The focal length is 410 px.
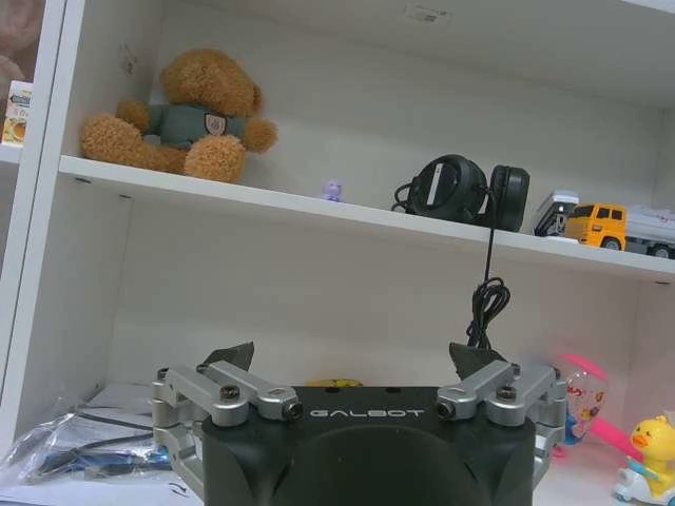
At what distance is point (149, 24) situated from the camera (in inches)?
24.90

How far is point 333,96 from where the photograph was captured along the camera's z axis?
0.73 metres

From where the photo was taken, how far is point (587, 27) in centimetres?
60.2

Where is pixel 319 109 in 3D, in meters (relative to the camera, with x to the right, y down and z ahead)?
(-0.025, -0.257, 0.725)

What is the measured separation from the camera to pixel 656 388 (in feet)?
2.44

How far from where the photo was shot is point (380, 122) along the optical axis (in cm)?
74.0

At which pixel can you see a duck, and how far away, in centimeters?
(649,465), 57.8 centimeters

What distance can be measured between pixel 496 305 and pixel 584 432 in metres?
0.38

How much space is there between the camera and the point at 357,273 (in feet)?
2.39

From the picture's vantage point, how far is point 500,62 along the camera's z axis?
729 mm

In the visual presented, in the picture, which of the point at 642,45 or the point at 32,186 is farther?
the point at 642,45

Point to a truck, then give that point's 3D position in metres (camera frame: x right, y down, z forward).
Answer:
[601, 224], at (0.425, -0.049, 0.647)

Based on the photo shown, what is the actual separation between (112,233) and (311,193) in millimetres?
323

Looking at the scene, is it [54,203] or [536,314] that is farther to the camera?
[536,314]

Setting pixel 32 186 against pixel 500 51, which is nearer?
pixel 32 186

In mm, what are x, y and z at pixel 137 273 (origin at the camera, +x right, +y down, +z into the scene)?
(-325, 31, 684)

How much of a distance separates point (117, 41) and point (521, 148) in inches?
27.09

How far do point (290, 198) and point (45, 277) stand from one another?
285 mm

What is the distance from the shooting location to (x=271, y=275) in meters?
0.71
